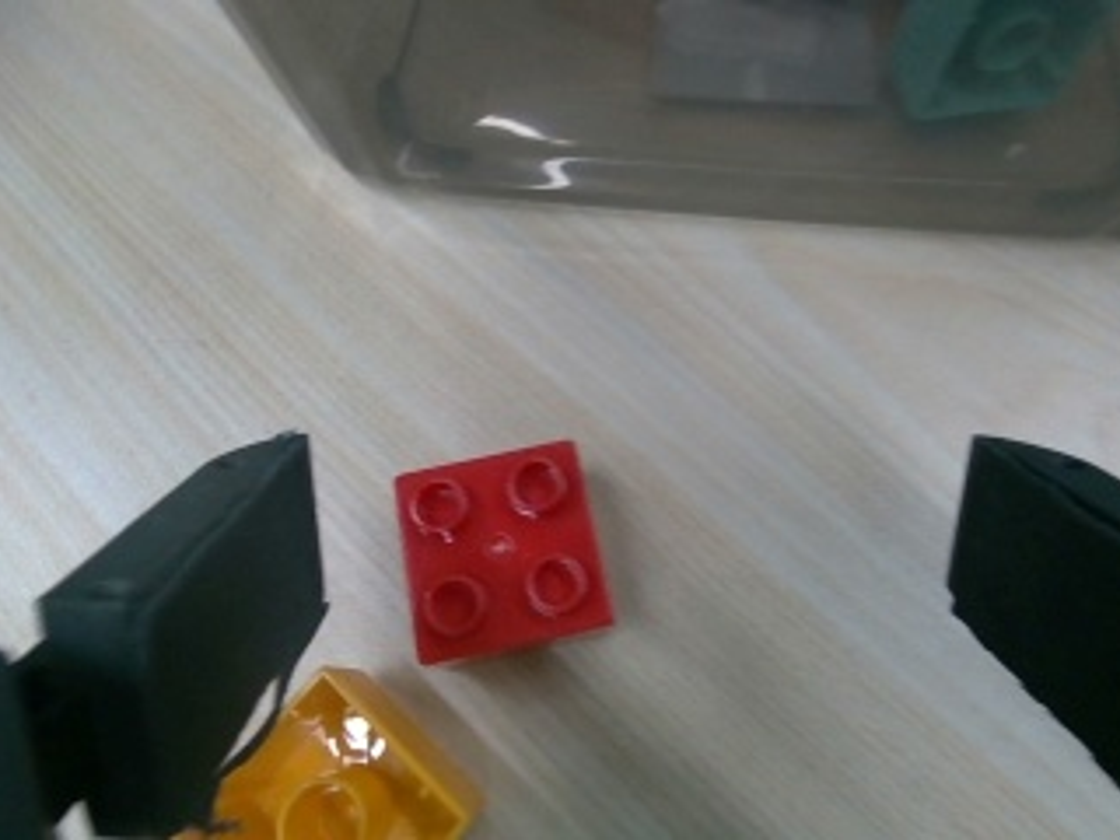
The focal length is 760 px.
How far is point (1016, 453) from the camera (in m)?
0.085
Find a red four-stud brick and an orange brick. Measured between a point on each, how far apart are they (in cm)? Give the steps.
Red four-stud brick: pixel (505, 547), depth ≈ 12.4 cm
Orange brick: pixel (337, 782), depth ≈ 11.3 cm
Gap across the image ≈ 4.1 cm
Depth gap = 12.4 - 11.3 = 1.1 cm
Distance = √(gap across the image² + depth gap²) = √(4.1² + 1.1²) = 4.2 cm
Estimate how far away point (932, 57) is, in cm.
16.3
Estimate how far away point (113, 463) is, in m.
0.154
